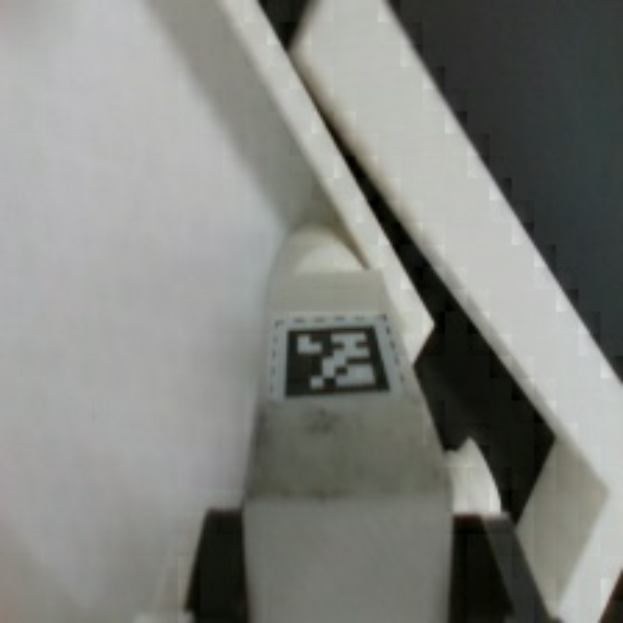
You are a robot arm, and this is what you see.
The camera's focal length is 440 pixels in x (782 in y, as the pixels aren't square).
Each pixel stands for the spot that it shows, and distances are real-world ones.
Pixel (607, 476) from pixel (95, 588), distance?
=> 7.6 in
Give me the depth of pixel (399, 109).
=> 5.2 in
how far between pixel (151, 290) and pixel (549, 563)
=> 6.5 in
